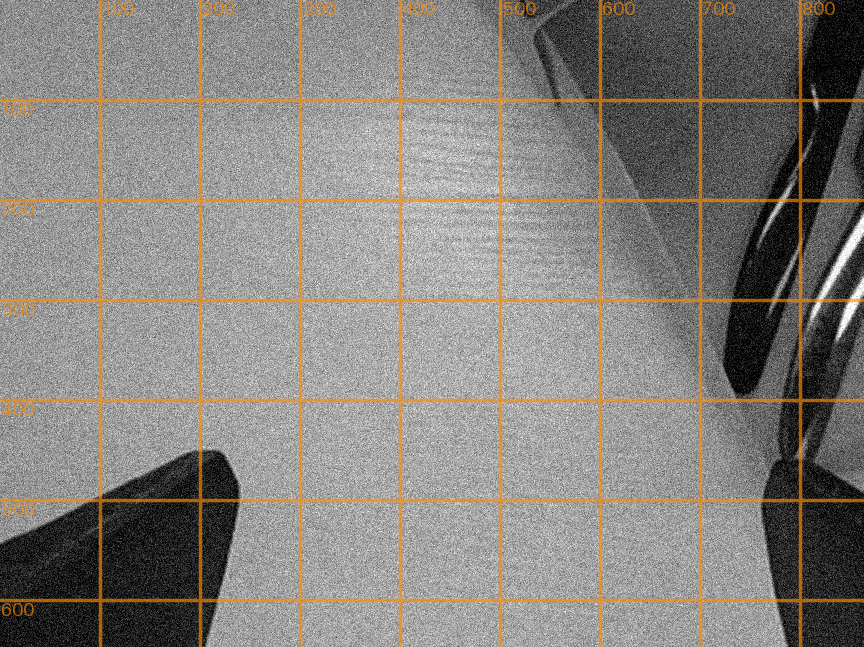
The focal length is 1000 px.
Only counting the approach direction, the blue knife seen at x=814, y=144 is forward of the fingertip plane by 7 inches.
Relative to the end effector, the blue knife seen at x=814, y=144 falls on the right.
